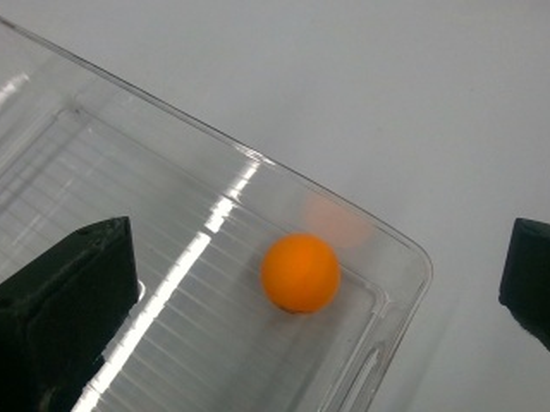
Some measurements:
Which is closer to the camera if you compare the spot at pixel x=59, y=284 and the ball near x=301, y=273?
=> spot at pixel x=59, y=284
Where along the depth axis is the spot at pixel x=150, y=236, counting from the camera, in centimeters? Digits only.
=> 23.1
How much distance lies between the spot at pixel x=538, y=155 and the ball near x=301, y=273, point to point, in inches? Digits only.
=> 7.1
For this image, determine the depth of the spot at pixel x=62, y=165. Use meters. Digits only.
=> 0.254
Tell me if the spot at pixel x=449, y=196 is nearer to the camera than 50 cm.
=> Yes
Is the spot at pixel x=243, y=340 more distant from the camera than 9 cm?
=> Yes
